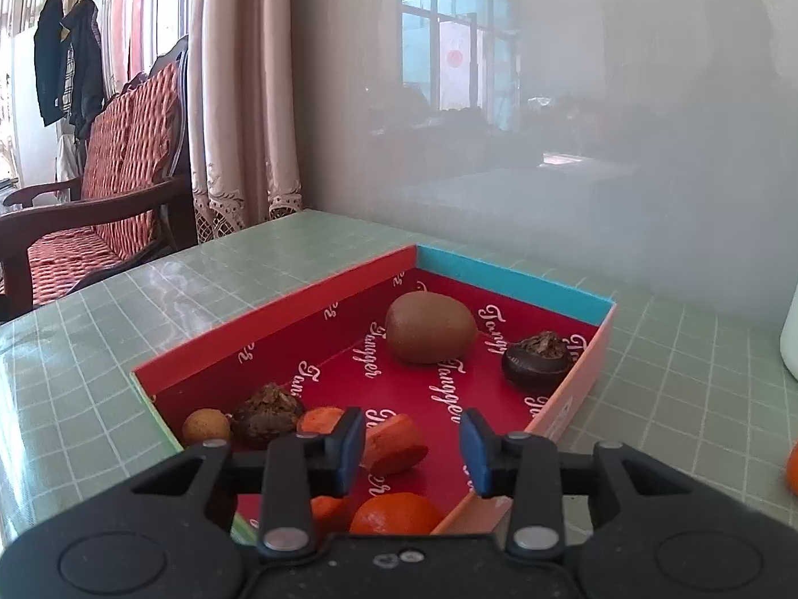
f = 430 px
Width across the brown kiwi, please. Say it as you would aloud.
=> six centimetres
From the camera, how far is the small tan fruit at (206, 426)? Say it as you would aloud.
=> twenty centimetres
Camera-wise, the tangerine or the dark round fruit at (538, 360), which is closer?
=> the tangerine
Which one's nearer, the orange carrot-like chunk or the shallow red cardboard box?
=> the orange carrot-like chunk
Using depth, how far is the dark round fruit at (538, 360) from the brown kiwi at (431, 327)? Say it as you would aloud.
=> seven centimetres
